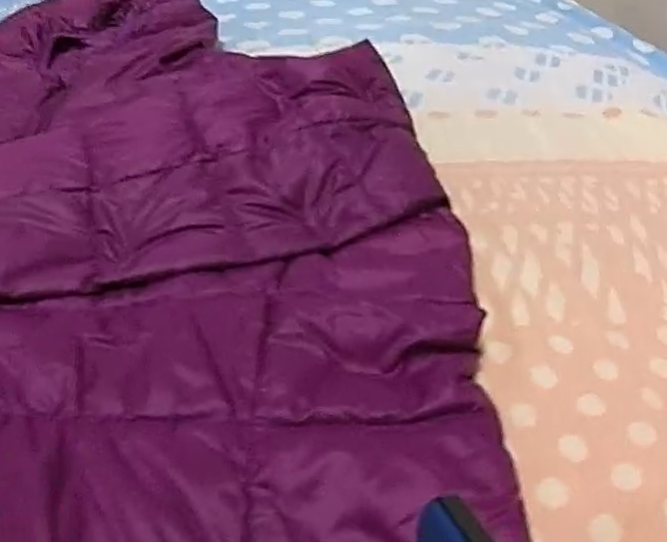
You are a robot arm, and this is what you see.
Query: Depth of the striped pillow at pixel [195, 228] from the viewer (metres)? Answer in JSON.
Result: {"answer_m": null}
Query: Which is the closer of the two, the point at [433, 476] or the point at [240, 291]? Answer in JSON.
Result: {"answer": "point at [433, 476]"}
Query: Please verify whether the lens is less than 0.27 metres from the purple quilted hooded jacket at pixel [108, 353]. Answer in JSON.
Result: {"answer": true}
